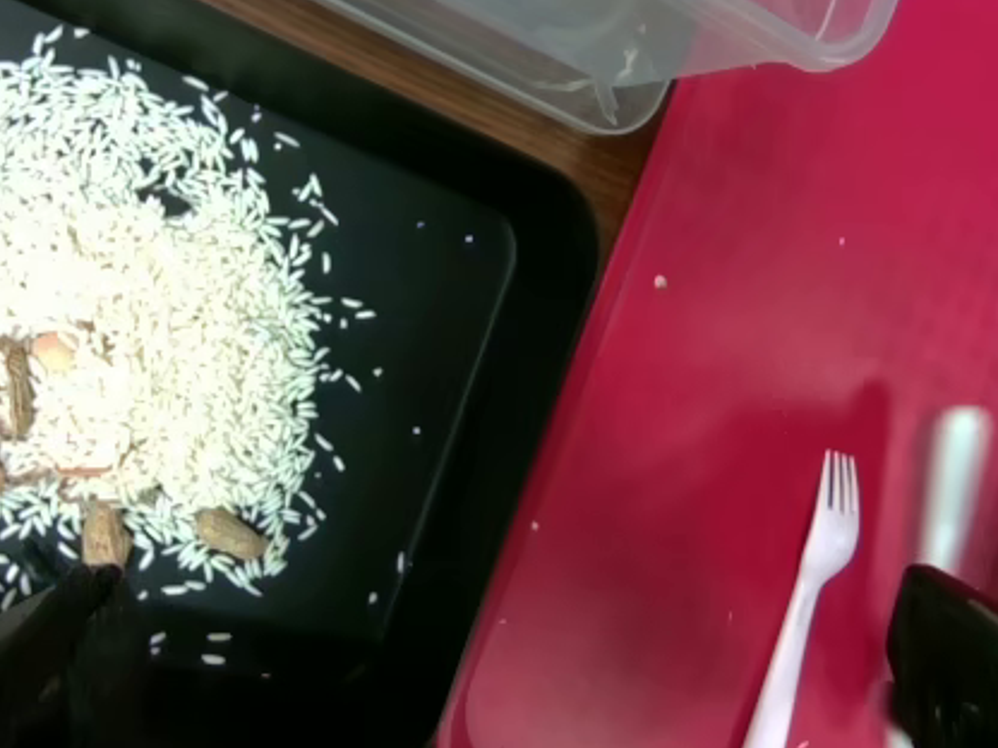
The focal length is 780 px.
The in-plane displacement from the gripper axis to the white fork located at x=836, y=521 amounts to 5 inches right and 6 inches down.
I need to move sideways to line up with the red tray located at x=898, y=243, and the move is 6 inches right.
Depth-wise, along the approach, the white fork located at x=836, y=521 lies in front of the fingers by 7 inches.
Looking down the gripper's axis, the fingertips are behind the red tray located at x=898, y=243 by 10 inches.
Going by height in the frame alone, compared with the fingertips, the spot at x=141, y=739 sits lower.
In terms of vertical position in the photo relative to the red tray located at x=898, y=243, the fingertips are further down.
